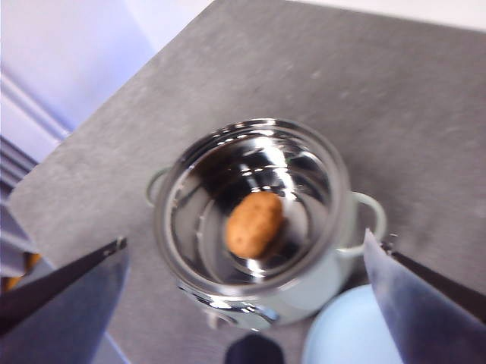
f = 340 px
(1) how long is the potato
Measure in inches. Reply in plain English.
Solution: Probably 3.6 in.
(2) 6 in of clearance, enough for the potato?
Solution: Yes
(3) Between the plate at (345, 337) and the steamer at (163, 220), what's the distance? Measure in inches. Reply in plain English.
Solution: That's roughly 10.3 in.
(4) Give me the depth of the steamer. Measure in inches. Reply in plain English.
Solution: I'd estimate 16.5 in.
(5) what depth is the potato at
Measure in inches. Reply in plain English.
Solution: Depth: 16.4 in.
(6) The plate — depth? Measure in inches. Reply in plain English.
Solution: Roughly 16.2 in from the viewpoint.
